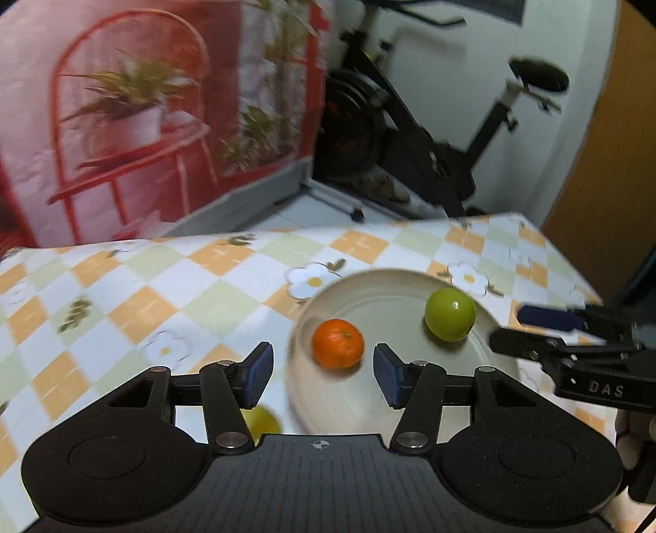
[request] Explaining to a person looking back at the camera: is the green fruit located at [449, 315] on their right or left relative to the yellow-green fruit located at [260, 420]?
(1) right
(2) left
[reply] 2
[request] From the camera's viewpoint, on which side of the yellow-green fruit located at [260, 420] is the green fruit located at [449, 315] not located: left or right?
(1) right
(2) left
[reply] 2
